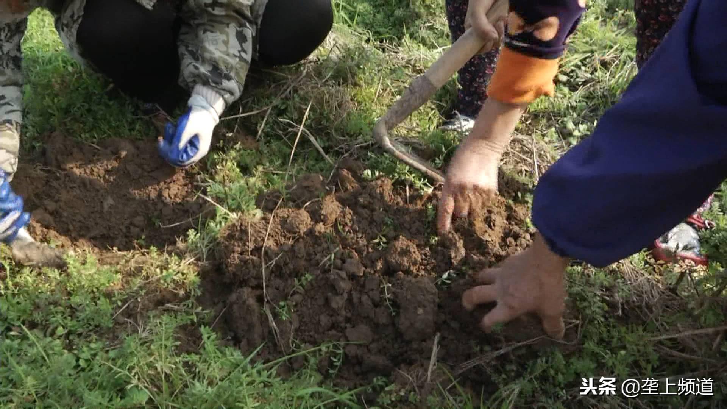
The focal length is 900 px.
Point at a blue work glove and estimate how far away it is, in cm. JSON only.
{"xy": [192, 130], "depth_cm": 141.4}
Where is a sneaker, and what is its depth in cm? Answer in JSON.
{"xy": [685, 239], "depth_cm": 143.5}
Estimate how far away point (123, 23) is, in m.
1.468
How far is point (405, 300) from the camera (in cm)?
126.6
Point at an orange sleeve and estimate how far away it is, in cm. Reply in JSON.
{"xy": [522, 78], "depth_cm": 129.8}
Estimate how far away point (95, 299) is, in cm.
129.3
